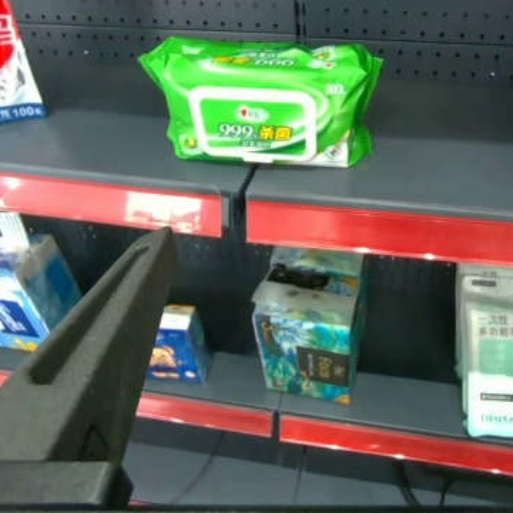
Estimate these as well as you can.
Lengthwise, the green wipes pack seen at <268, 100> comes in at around 184 mm.
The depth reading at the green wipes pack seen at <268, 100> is 413 mm.
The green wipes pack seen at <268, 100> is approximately 111 mm in width.
